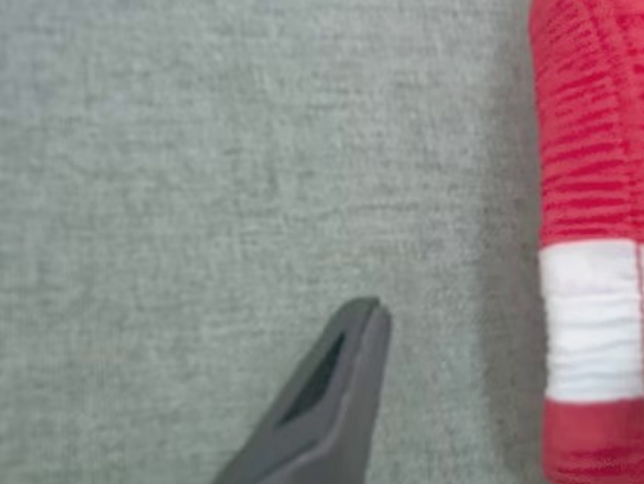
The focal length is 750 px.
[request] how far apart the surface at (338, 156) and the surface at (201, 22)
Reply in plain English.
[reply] Approximately 35 millimeters.
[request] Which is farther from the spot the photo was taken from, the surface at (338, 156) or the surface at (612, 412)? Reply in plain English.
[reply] It's the surface at (338, 156).
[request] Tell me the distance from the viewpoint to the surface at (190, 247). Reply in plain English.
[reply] Somewhere near 117 millimeters.
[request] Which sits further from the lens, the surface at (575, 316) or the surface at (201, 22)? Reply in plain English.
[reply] The farther one is the surface at (201, 22).
